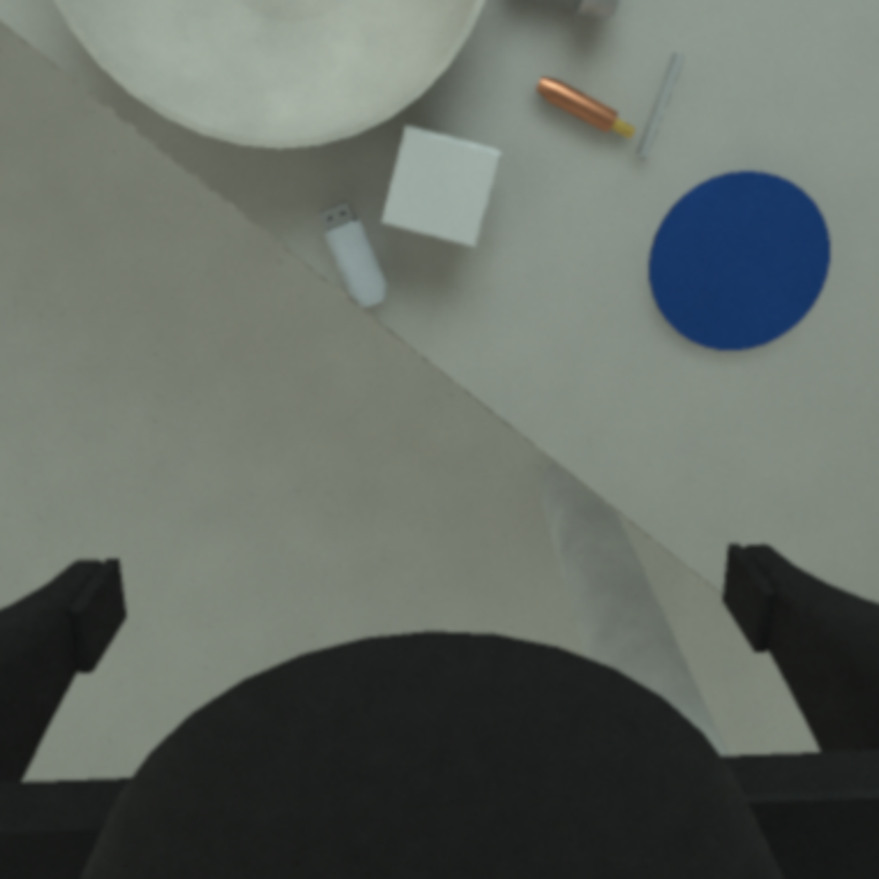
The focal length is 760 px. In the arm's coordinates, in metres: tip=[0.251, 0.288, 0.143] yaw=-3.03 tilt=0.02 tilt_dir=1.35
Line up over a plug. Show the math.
Plug: pixel (354, 254)
Going straight down, the gripper lands at: (431, 281)
Offset right in the image ~ -0.035 m
Offset up in the image ~ 0.015 m
Image right, in the arm's axes = (cos(yaw), sin(yaw)) = (cos(-3.03), sin(-3.03)) = (-0.994, -0.111)
Image up, in the arm's axes = (-sin(yaw), cos(yaw)) = (0.111, -0.994)
Move = offset right * image right + offset up * image up = -0.035 * (-0.994, -0.111) + 0.015 * (0.111, -0.994) = (0.036, -0.011) m
Target = tip + move = (0.251, 0.288) + (0.036, -0.011) = (0.287, 0.277) m
Distance to move = sqrt(0.036**2 + (-0.011)**2) = 0.038 m
Lined up already (within 0.02 m)? 0.038 >= 0.02, so no
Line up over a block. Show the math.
Block: pixel (441, 185)
Going straight down, the gripper lands at: (431, 281)
Offset right in the image ~ 0.004 m
Offset up in the image ~ 0.049 m
Image right, in the arm's axes = (cos(yaw), sin(yaw)) = (cos(-3.03), sin(-3.03)) = (-0.994, -0.111)
Image up, in the arm's axes = (-sin(yaw), cos(yaw)) = (0.111, -0.994)
Move = offset right * image right + offset up * image up = 0.004 * (-0.994, -0.111) + 0.049 * (0.111, -0.994) = (0.001, -0.049) m
Target = tip + move = (0.251, 0.288) + (0.001, -0.049) = (0.252, 0.239) m
Distance to move = sqrt(0.001**2 + (-0.049)**2) = 0.049 m
Lined up already (within 0.02 m)? 0.049 >= 0.02, so no
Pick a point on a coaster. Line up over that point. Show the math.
Coaster: pixel (739, 261)
Going straight down, the gripper lands at: (431, 281)
Offset right in the image ~ 0.145 m
Offset up in the image ~ 0.011 m
Image right, in the arm's axes = (cos(yaw), sin(yaw)) = (cos(-3.03), sin(-3.03)) = (-0.994, -0.111)
Image up, in the arm's axes = (-sin(yaw), cos(yaw)) = (0.111, -0.994)
Move = offset right * image right + offset up * image up = 0.145 * (-0.994, -0.111) + 0.011 * (0.111, -0.994) = (-0.143, -0.027) m
Target = tip + move = (0.251, 0.288) + (-0.143, -0.027) = (0.108, 0.261) m
Distance to move = sqrt((-0.143)**2 + (-0.027)**2) = 0.146 m
Lined up already (within 0.02 m)? 0.146 >= 0.02, so no
